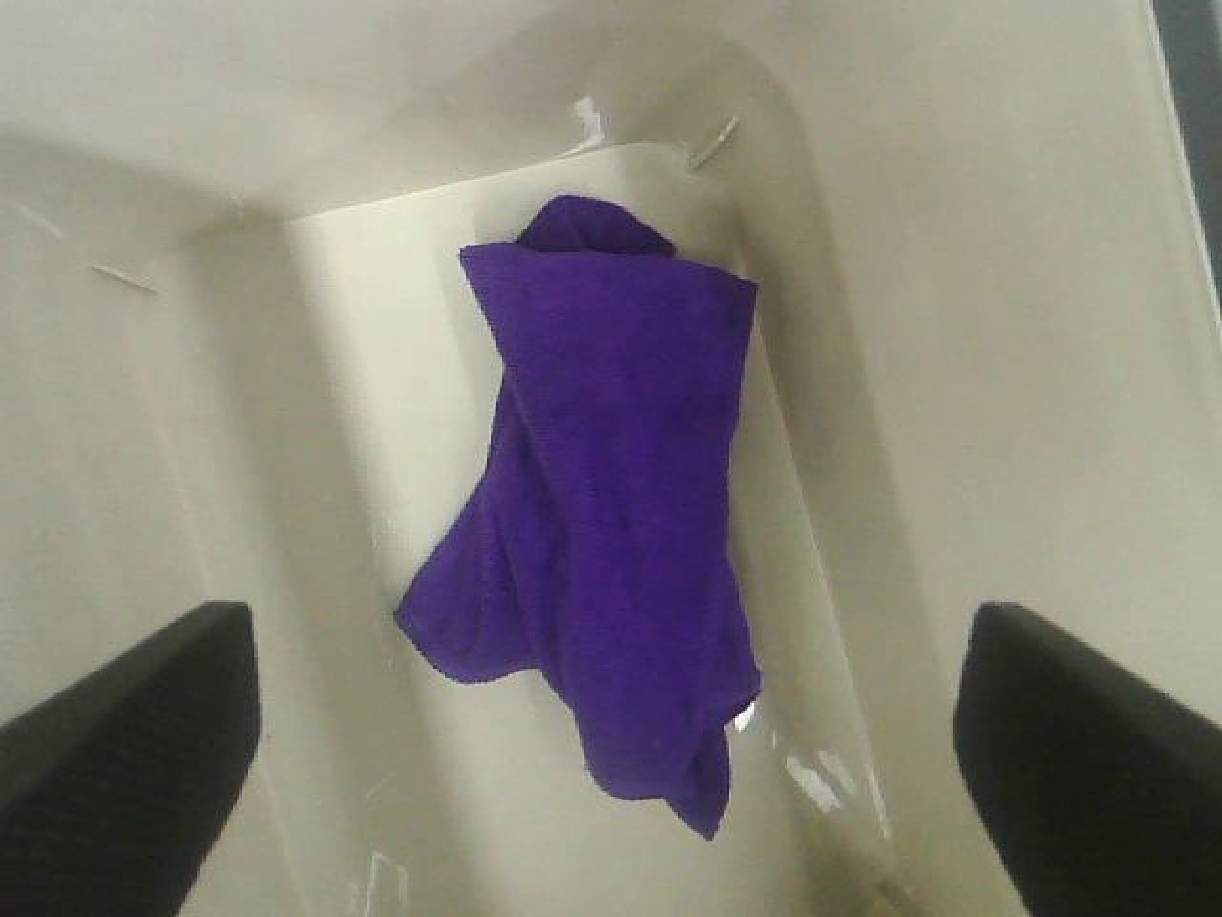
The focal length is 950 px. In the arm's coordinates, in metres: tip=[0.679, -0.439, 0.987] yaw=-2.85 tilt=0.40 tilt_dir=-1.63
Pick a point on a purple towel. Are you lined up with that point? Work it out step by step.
Purple towel: at (611, 497)
Going straight down, the gripper lands at: (515, 529)
Offset right in the picture: about 0.027 m
Offset up in the picture: about 0.011 m
Picture right, in the arm's axes = (cos(yaw), sin(yaw)) = (cos(-2.85), sin(-2.85)) = (-0.958, -0.287)
Picture up, in the arm's axes = (-sin(yaw), cos(yaw)) = (0.287, -0.958)
Move = offset right * picture right + offset up * picture up = 0.027 * (-0.958, -0.287) + 0.011 * (0.287, -0.958) = (-0.023, -0.018) m
Goal = tip + move = (0.679, -0.439) + (-0.023, -0.018) = (0.656, -0.457) m
Distance to move = sqrt((-0.023)^2 + (-0.018)^2) = 0.029 m
Lined up (within 0.02 m)? 0.029 >= 0.02, so no
